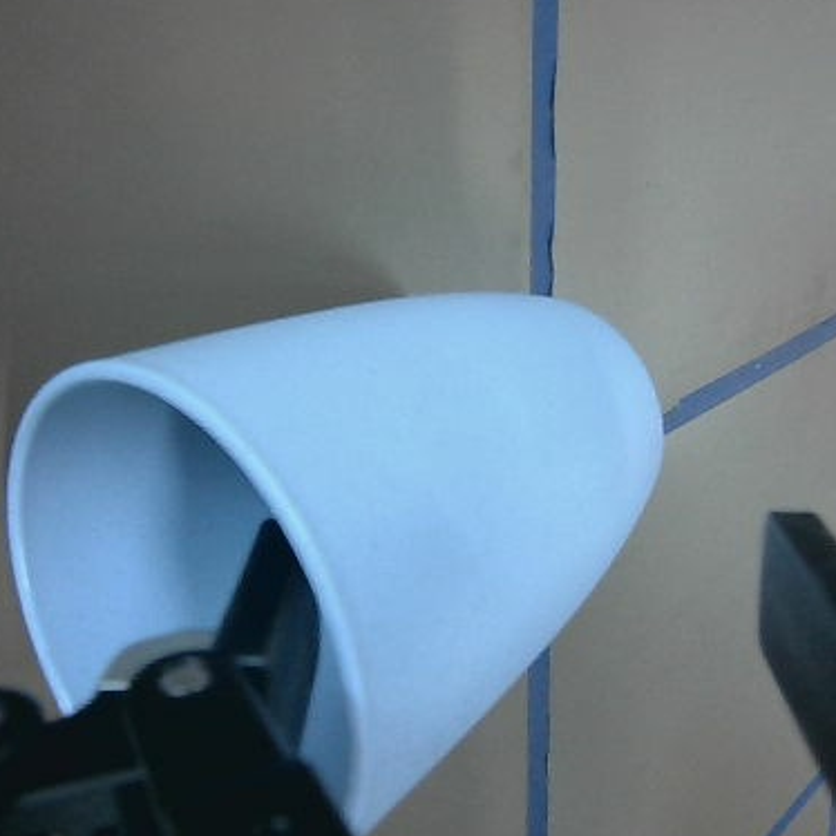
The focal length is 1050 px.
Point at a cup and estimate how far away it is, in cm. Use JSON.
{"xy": [452, 452], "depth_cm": 15.7}
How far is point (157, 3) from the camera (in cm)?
17.5
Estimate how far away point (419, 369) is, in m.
0.17
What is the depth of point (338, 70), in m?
0.20
